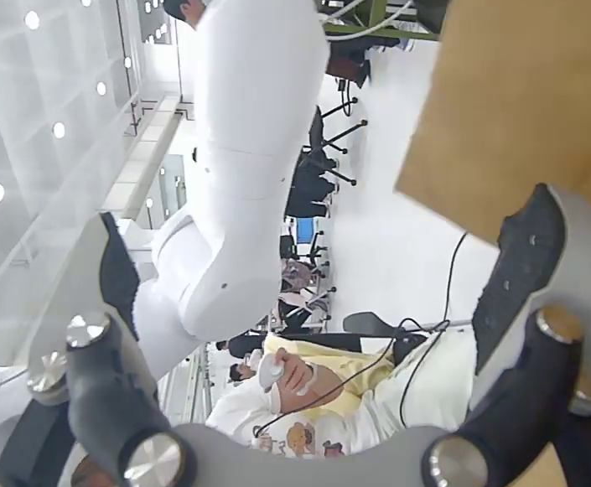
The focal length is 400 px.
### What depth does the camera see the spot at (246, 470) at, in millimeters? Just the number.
61

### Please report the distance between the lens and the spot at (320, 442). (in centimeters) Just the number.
98.2

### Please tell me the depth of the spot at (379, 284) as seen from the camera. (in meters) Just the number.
2.806

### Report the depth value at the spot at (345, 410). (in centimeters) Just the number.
106.6

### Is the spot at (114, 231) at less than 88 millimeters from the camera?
no

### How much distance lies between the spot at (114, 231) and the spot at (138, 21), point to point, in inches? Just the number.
274.0

